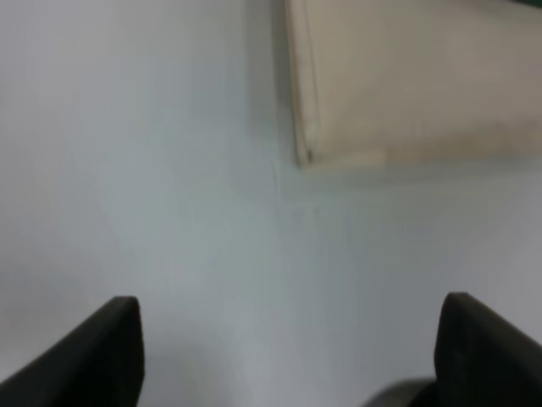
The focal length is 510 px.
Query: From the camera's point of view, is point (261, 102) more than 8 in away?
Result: yes
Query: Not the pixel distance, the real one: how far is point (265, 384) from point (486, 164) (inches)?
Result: 8 in or so.
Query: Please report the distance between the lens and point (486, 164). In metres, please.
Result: The depth is 0.36 m.
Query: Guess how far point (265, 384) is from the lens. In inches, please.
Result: Point (265, 384) sits about 14 in away.
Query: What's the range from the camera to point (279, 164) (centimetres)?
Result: Estimated at 35 cm.
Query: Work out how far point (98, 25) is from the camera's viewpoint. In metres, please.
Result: The camera is 0.34 m from point (98, 25).
